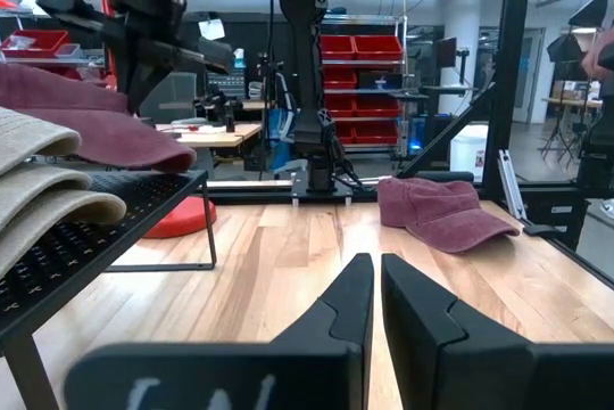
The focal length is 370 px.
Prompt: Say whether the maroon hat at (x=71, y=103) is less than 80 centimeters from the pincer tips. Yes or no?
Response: Yes

